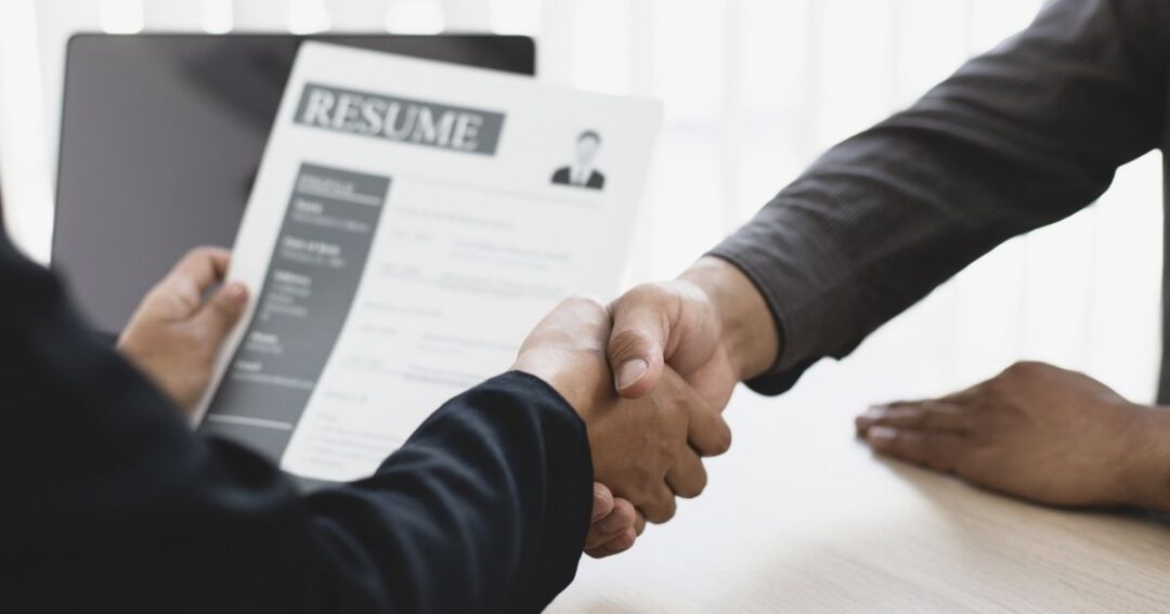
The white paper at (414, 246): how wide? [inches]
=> Approximately 7.9 in.
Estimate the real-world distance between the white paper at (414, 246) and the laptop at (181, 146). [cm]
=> Close to 20.7 cm.
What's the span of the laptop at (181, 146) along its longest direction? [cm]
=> I'd guess 32.9 cm.
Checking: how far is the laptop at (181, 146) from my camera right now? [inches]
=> 47.9 in, roughly.
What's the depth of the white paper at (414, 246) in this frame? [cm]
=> The white paper at (414, 246) sits about 110.6 cm away.
